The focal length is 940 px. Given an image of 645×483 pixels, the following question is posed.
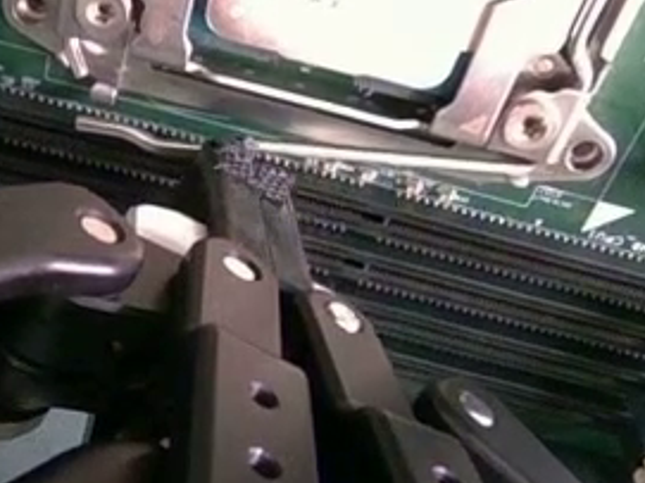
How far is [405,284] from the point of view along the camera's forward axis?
0.178 metres

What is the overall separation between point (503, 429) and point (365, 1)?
6.4cm

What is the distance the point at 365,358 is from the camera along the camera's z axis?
0.122 metres

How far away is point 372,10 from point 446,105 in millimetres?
20

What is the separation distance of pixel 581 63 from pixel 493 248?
3.8 centimetres

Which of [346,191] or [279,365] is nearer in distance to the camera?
[279,365]

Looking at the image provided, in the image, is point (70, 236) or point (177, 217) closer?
point (70, 236)

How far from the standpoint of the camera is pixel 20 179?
0.537 ft

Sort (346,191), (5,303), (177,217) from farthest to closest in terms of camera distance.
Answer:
(346,191) > (177,217) > (5,303)

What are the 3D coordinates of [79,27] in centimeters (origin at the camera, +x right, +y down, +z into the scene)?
(-3.8, -3.4, 14.5)

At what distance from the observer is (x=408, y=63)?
14.7 cm

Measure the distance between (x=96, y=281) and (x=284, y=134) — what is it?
0.063 m

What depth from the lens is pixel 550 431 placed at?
0.199 m

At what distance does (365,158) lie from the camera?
6.39 inches

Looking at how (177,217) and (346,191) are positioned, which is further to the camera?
(346,191)

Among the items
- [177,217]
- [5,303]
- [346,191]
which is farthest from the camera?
[346,191]

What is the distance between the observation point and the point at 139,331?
0.362 feet

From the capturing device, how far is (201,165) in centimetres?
14.9

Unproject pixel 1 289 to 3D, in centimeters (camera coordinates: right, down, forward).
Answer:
(-3.3, 0.5, 9.4)

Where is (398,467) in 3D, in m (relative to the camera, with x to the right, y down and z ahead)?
(0.007, 0.023, 0.097)

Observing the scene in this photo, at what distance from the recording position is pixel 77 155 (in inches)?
6.30
